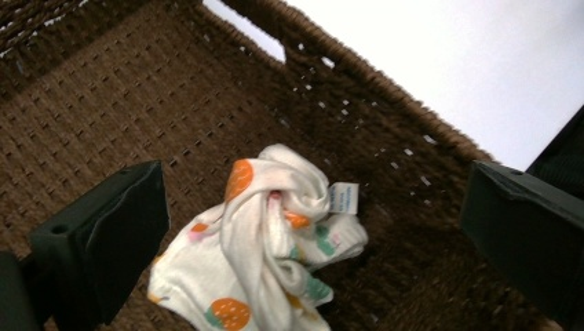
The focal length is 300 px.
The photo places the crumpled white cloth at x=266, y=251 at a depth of 141 millimeters.
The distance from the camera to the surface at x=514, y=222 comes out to 71 millimeters.
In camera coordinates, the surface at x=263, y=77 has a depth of 210 millimeters.
